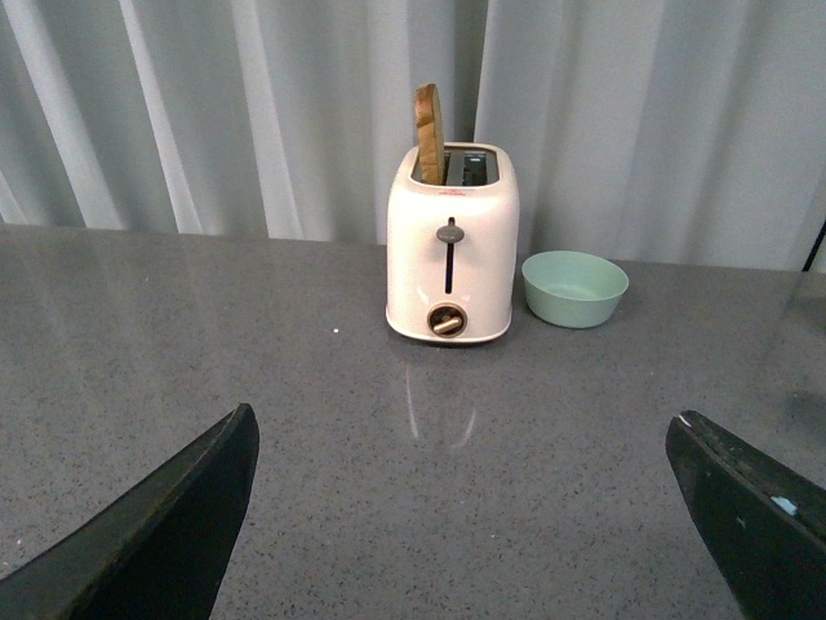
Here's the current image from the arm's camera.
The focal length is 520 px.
Are my finger tips less than 150 mm off from the cream toaster? Reply YES or NO.
NO

